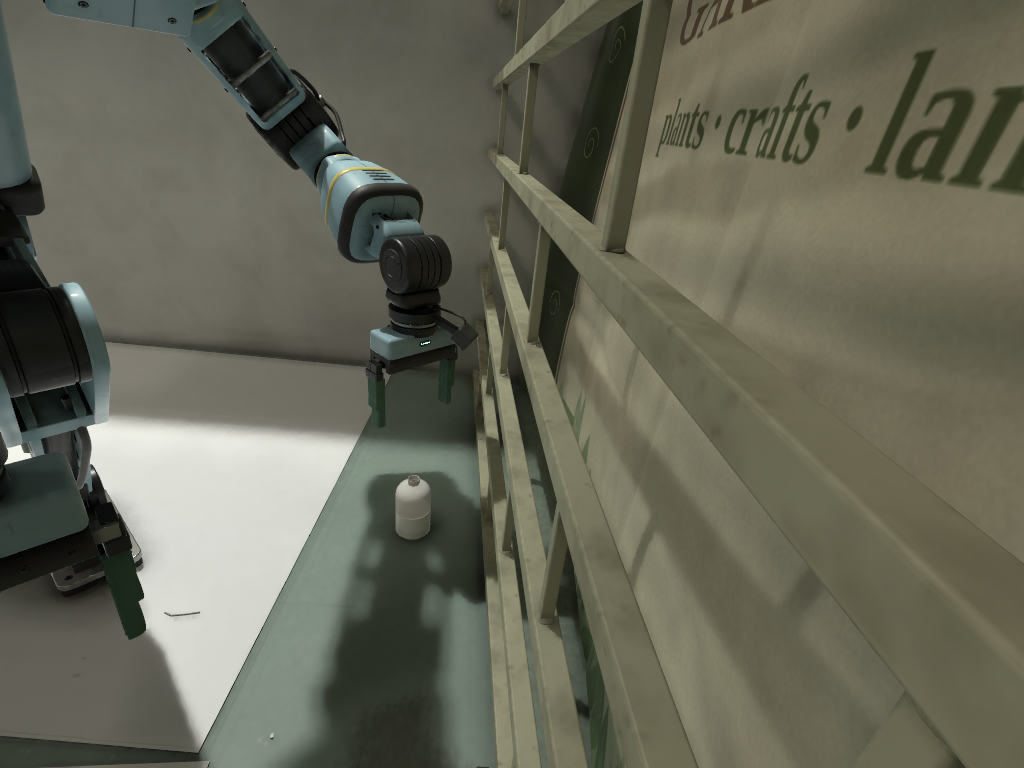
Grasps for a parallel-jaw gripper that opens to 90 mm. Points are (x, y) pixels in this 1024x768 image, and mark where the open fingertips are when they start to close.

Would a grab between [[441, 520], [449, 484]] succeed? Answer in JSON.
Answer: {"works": false, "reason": "misses"}

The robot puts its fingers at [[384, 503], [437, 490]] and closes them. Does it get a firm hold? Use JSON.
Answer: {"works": true}

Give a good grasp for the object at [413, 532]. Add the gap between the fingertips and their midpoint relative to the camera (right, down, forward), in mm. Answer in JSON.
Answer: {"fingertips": [[388, 497], [436, 501]], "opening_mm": 73, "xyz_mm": [-154, 179, 810]}

